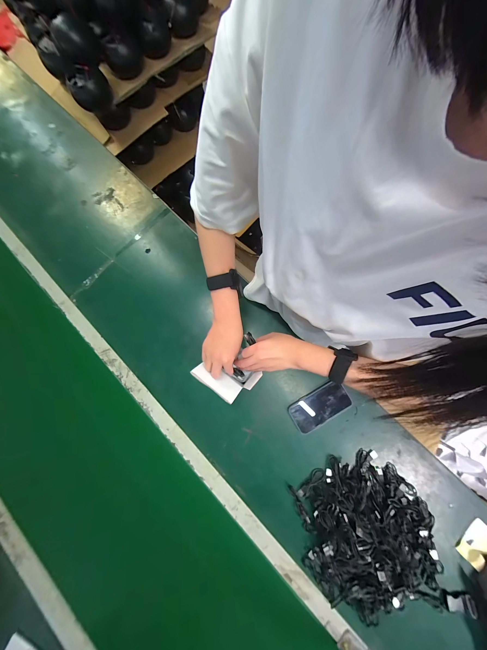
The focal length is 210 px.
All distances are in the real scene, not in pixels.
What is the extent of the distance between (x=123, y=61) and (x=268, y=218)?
3.098 ft

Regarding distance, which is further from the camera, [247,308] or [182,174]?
[182,174]

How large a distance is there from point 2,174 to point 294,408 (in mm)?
1143

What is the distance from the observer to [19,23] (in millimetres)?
795

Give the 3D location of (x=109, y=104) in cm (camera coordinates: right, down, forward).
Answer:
(-49.4, -81.4, 78.8)

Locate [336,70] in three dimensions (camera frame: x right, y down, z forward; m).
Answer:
(0.064, -0.175, 0.147)

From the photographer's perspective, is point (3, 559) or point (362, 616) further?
point (3, 559)

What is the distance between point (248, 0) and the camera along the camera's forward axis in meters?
0.157

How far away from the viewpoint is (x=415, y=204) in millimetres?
165

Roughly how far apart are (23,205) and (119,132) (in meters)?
0.482

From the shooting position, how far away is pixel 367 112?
5.99 inches

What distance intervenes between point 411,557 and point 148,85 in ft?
5.075

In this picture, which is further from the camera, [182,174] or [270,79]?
[182,174]

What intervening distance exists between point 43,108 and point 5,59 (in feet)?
0.850

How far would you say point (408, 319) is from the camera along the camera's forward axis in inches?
9.14

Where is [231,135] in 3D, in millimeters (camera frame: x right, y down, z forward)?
(-12, -195, 219)

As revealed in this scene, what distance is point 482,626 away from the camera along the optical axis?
44.6cm

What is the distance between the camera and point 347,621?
44.4cm

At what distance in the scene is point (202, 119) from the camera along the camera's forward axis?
8.70 inches

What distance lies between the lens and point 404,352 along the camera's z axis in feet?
0.917

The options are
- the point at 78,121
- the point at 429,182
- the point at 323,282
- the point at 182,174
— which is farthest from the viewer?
the point at 182,174

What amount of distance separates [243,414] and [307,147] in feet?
1.713

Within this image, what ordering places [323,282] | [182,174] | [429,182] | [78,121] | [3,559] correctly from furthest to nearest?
[182,174] → [78,121] → [3,559] → [323,282] → [429,182]
